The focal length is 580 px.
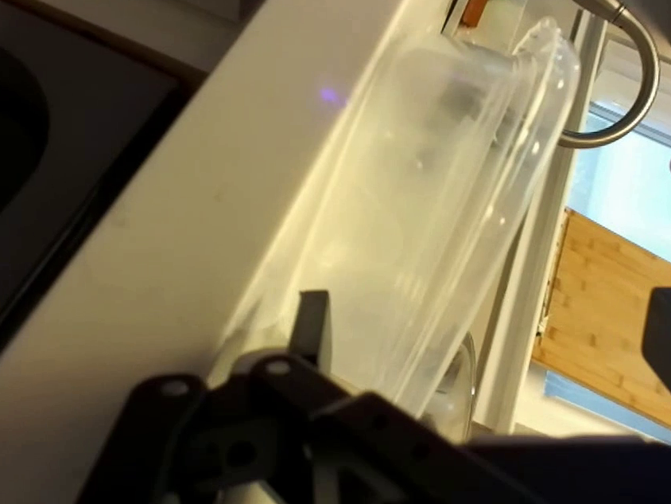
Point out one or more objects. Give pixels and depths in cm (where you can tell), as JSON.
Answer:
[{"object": "flat wooden cutting board", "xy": [632, 312], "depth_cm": 92.7}, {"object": "clear plastic bowl", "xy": [418, 209]}, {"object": "counter", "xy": [187, 231], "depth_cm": 14.5}]

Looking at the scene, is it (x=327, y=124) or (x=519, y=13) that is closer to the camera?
(x=327, y=124)

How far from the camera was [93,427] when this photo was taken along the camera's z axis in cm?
12.3

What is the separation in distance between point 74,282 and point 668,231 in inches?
52.32

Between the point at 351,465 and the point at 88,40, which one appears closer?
the point at 351,465

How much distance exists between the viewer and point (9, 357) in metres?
0.13

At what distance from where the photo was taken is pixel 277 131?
6.42 inches

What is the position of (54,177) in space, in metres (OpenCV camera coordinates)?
(-0.090, -0.024, 0.196)

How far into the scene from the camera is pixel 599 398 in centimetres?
90.4

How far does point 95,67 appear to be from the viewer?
218 mm

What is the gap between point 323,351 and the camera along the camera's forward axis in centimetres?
13.4

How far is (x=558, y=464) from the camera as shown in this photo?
0.288 ft

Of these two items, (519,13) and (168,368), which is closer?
(168,368)

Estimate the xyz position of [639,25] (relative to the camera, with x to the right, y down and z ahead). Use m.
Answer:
(0.478, -0.355, 0.885)

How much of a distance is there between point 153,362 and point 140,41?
0.14 m

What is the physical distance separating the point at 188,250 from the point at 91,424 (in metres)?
0.04

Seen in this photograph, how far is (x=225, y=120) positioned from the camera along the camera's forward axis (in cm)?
16.2

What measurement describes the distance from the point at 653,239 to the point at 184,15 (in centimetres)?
122.5
